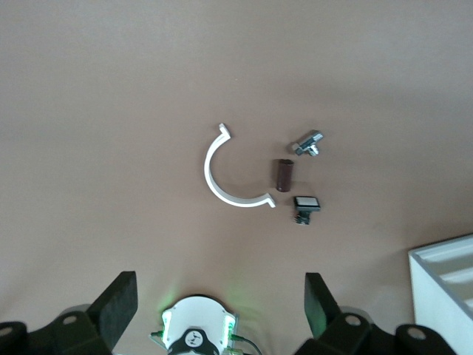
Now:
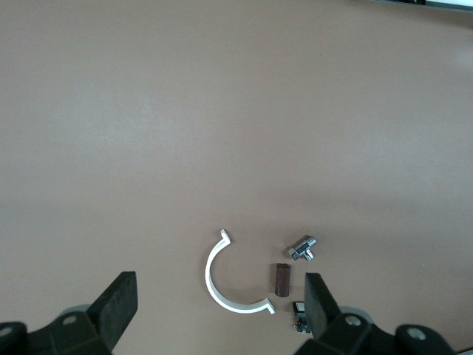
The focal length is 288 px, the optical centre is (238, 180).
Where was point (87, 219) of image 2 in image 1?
[73, 113]
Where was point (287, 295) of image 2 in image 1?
[288, 190]
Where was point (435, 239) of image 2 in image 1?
[452, 135]
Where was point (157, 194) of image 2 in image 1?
[146, 83]
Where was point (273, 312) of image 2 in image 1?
[273, 206]
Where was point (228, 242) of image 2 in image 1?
[228, 137]
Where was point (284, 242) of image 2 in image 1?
[287, 137]
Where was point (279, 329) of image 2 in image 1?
[279, 221]
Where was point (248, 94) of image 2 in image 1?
out of view
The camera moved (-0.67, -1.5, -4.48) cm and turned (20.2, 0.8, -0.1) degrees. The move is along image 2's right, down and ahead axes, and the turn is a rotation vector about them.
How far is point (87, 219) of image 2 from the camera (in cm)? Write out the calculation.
Match in image 1: (73, 113)
Lens distortion: small
Corrected for the turn = (73, 113) rotated by (-20.2, -0.8, 0.1) degrees = (71, 215)
Shift in x = 71 − 87 = -16 px
Pixels from centre = 71 − 238 = -167 px
Depth = (focal length × move right − pixels from centre × move ahead) ÷ shift = (288 × (-0.67) − (-167) × (-4.48)) ÷ (-16) = (-192.96 − 748.16) ÷ (-16) = -941.12 ÷ (-16) = 58.8 cm
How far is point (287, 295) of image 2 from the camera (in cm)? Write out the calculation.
Match in image 1: (288, 190)
Lens distortion: small
Corrected for the turn = (288, 190) rotated by (-20.2, -0.8, 0.1) degrees = (288, 297)
Shift in y = 297 − 295 = 2 px, too small to triangulate
Depth ≈ 57.9 cm
